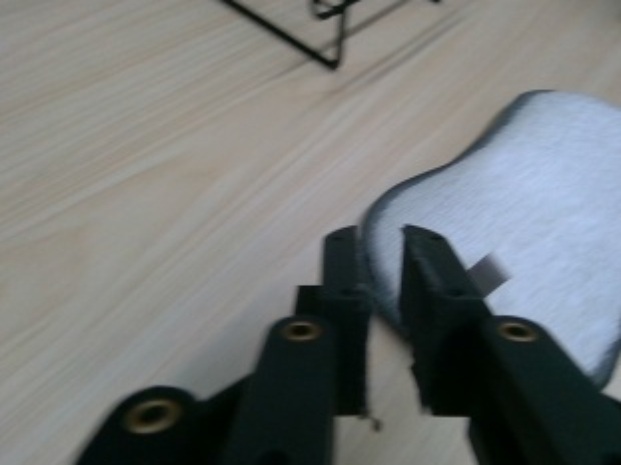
Which object has the greater depth, the point at x=154, y=214 or the point at x=490, y=108?
=> The point at x=490, y=108.
How far is it from the point at x=342, y=196 over to the point at x=620, y=136? [millimeters]
=> 128 millimetres.
distance from camera to the point at x=306, y=220? [millimeters]
=> 174 millimetres.
Estimate depth: the point at x=456, y=292. [millimeters]
=> 77 millimetres.
